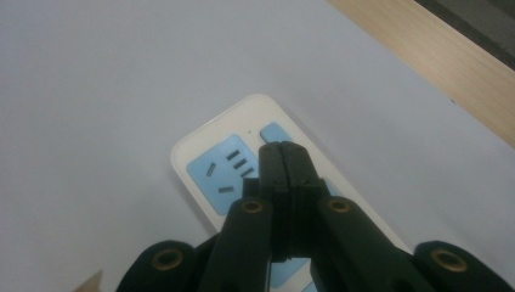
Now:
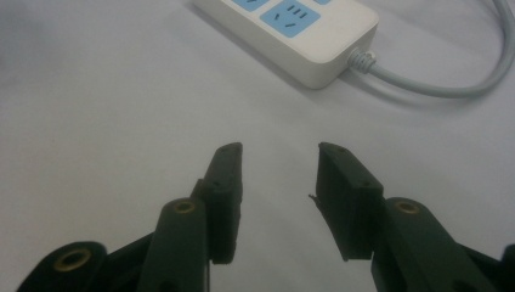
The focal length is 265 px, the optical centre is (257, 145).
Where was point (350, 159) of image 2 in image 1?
on the gripper
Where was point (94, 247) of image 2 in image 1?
on the gripper
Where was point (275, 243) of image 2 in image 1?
out of view
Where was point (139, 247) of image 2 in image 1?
on the gripper
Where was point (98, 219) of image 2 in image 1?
out of view
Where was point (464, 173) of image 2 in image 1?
out of view
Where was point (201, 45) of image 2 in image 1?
hidden
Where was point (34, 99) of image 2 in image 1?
out of view
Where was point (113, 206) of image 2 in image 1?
out of view
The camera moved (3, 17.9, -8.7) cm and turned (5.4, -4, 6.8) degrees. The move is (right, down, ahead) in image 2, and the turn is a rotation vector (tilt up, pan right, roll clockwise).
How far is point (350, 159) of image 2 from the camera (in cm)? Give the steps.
Same point in image 1: it moves with the camera, so can't triangulate
Depth ≈ 8.6 cm
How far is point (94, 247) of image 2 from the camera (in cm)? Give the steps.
Same point in image 1: it moves with the camera, so can't triangulate
Depth ≈ 5.9 cm
